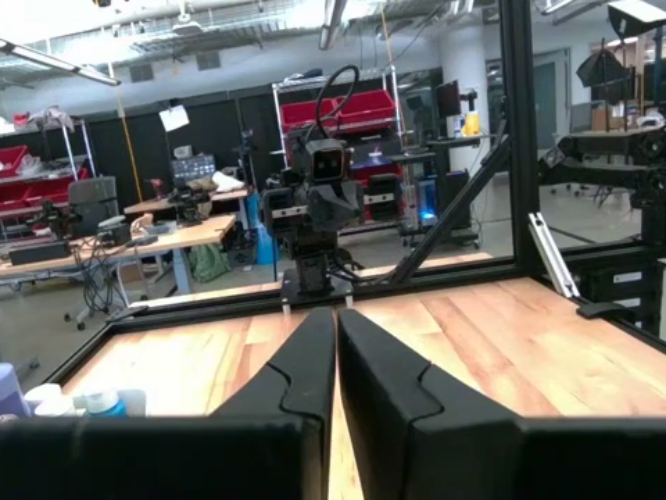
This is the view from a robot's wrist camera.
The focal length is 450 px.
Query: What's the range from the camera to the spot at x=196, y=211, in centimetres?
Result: Roughly 284.1 cm
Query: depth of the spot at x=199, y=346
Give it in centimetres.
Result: Roughly 66.7 cm
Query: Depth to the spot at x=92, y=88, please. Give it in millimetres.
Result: Roughly 4624 mm
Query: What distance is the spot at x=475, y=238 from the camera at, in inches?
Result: Roughly 167.0 in
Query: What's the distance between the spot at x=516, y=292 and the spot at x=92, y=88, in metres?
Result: Roughly 5.172 m
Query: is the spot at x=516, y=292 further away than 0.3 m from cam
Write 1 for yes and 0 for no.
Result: 1
